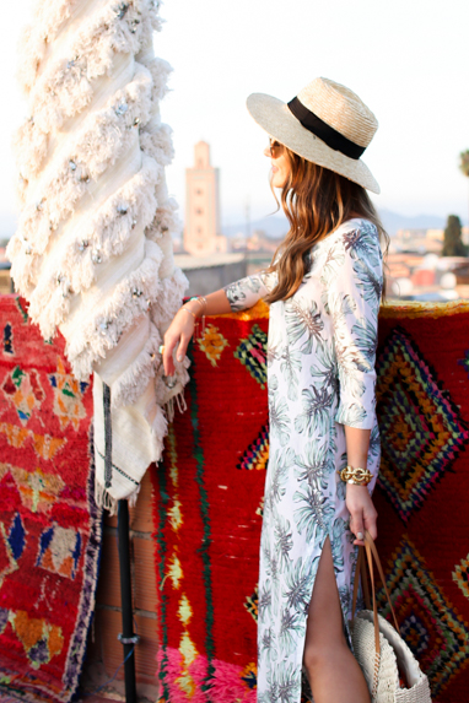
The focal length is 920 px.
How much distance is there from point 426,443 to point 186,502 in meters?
0.78

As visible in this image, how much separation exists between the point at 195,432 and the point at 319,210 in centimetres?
87

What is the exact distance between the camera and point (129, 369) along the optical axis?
246 centimetres

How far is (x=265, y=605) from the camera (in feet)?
7.10

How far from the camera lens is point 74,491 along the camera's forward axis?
2.91 m

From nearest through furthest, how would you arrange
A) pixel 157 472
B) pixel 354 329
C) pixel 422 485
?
pixel 354 329, pixel 422 485, pixel 157 472

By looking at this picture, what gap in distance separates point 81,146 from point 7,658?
1.70 metres

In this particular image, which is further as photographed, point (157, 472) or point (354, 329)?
point (157, 472)

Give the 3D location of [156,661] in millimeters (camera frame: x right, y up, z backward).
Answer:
(-223, -893, -2880)

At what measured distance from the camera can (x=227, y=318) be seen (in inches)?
101

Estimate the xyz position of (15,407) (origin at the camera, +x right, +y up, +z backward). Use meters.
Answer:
(-0.70, -0.17, -3.06)

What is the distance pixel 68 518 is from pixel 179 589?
424mm

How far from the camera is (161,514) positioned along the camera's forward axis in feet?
9.15

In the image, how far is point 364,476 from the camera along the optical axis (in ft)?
6.47

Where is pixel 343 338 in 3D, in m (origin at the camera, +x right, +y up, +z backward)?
(0.23, 0.03, -1.95)

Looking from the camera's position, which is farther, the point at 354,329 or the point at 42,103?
the point at 42,103

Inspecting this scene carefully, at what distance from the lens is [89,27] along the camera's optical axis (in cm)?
226

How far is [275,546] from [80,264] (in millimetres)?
834

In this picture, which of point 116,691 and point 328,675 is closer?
point 328,675

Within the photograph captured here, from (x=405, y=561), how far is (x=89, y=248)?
111 cm

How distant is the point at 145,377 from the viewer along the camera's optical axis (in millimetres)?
2491

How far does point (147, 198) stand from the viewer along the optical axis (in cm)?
235

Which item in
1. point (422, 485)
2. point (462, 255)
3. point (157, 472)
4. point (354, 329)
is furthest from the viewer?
point (462, 255)
